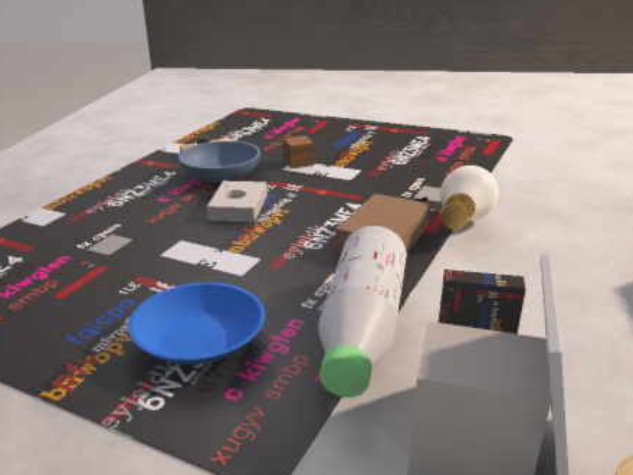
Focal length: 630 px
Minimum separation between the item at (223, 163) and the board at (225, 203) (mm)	11
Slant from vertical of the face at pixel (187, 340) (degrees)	90
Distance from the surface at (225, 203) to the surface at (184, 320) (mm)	192
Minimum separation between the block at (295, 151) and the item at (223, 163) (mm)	36
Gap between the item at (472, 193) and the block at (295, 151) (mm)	187
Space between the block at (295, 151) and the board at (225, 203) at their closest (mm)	83
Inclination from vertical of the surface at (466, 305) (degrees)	0
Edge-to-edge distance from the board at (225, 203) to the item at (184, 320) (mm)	152
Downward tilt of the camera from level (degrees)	27
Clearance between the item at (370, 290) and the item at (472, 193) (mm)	86
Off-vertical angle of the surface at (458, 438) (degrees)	0
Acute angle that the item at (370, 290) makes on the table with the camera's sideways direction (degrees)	79
